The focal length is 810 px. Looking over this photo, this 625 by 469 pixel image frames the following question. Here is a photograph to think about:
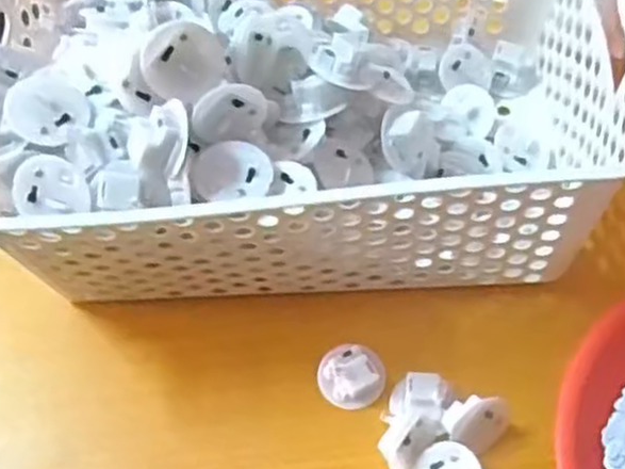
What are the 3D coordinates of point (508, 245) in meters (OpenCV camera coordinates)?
(0.091, 0.006, 0.373)

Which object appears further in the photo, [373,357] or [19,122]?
[373,357]

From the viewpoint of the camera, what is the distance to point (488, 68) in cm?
47.8

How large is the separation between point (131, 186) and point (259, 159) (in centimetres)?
5.4

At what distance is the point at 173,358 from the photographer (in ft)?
1.335

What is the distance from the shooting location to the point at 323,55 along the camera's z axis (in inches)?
15.42

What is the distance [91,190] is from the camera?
33.5 centimetres

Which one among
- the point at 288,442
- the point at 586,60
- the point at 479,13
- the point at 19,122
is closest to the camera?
the point at 19,122

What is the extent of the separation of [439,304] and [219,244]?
0.127m

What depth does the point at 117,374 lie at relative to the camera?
404mm

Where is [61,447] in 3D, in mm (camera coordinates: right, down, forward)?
(-120, 102, 386)

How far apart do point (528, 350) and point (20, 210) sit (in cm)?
24.4

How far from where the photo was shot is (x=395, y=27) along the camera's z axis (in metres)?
0.498

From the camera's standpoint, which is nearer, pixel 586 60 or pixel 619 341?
pixel 619 341

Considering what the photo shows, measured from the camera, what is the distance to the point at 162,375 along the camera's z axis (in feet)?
1.320

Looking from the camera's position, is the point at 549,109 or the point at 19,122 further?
the point at 549,109

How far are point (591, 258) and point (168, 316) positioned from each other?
222mm

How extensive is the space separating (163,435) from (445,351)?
145 mm

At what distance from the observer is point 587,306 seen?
405 millimetres

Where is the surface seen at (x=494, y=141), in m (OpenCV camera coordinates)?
(0.098, -0.049, 0.440)

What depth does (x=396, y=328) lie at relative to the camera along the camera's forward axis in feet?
1.350

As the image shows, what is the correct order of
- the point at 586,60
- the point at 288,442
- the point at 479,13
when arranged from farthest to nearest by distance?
the point at 479,13, the point at 586,60, the point at 288,442

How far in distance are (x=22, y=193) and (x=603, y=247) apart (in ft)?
0.939
